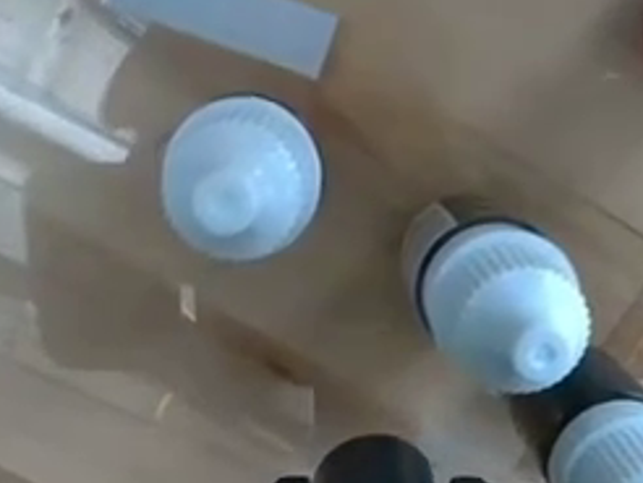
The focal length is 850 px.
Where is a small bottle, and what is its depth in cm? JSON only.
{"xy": [487, 272], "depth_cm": 8.9}
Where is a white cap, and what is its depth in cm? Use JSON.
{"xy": [244, 163], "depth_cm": 8.6}
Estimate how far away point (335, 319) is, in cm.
13.5
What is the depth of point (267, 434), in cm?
14.2
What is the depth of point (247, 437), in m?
0.142
